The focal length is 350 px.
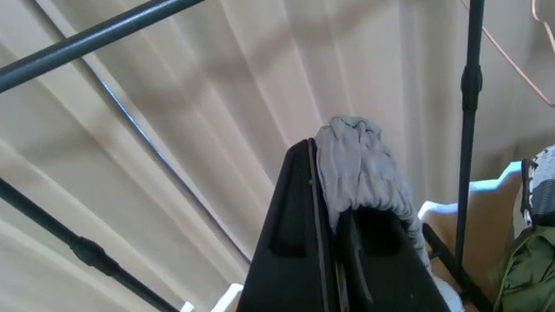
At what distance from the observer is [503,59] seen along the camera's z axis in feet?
2.978

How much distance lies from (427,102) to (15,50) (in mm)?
920

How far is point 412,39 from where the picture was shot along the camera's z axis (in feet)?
2.611

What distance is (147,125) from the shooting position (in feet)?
2.403

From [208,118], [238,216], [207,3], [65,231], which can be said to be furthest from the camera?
[238,216]

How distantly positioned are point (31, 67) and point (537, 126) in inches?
52.65

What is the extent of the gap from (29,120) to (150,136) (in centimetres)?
22.3

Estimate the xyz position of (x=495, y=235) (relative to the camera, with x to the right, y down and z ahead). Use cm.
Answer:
(74.6, 27.4, 114.6)

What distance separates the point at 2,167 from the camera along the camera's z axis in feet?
2.418

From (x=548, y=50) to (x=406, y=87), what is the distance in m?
0.439

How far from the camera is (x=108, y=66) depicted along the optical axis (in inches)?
25.21

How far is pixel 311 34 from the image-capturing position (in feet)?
2.417

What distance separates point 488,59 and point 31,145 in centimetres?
109.1

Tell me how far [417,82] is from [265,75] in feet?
1.286

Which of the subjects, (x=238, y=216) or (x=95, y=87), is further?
(x=238, y=216)

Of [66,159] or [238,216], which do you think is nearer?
[66,159]

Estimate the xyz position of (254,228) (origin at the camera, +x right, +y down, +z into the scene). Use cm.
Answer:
(-7.6, 22.9, 110.1)

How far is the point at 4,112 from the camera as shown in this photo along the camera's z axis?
672 mm

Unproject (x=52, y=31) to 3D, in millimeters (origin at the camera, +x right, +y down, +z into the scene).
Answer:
(-364, -202, 584)

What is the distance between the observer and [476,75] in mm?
572

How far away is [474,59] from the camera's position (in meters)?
0.555

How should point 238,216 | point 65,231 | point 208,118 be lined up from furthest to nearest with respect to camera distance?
point 238,216 → point 208,118 → point 65,231

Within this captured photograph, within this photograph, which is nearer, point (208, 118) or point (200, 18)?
point (200, 18)
